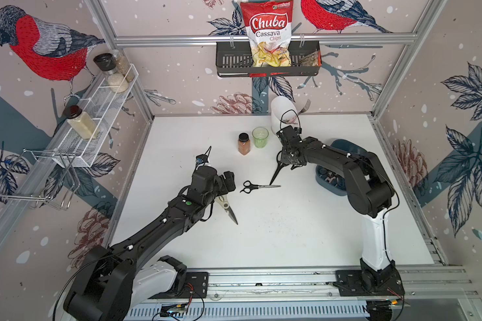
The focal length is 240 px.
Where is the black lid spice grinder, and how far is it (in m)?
(106, 63), 0.787 m
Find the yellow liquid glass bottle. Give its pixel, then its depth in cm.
(82, 122), 67.3 cm
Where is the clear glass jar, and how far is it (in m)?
(122, 63), 0.863 m
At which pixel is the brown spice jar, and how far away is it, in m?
(244, 141), 1.005 m
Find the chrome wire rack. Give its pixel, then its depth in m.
(54, 179), 0.700 m
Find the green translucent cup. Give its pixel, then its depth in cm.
(260, 134), 109.0 cm
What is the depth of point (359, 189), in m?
0.547
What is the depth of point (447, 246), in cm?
83.8
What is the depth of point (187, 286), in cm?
74.0
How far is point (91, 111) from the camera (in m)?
0.787
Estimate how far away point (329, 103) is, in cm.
124.3
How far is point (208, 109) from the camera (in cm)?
125.9
